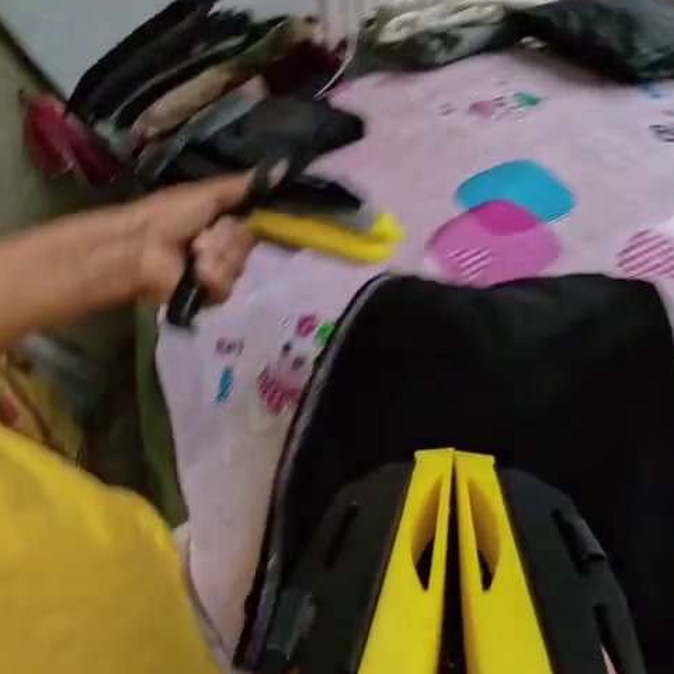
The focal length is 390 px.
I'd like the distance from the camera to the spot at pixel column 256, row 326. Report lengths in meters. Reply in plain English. Measured from the camera, the spot at pixel column 256, row 326 is 0.488m away.
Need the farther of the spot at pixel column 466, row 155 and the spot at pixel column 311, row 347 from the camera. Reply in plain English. Of the spot at pixel column 466, row 155 and the spot at pixel column 311, row 347, the camera is farther from the spot at pixel column 466, row 155.
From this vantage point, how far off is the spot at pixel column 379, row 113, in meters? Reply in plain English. The camera's distance to the spot at pixel column 379, row 113 comes out to 0.696m.
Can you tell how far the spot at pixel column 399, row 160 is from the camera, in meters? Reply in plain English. The spot at pixel column 399, row 160 lies at roughly 0.572m from the camera.
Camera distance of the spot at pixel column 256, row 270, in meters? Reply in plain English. Measured from the camera, the spot at pixel column 256, row 270 is 0.551m away.
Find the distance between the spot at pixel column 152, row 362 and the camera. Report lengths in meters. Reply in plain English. The spot at pixel column 152, row 362 sits 0.551m from the camera.
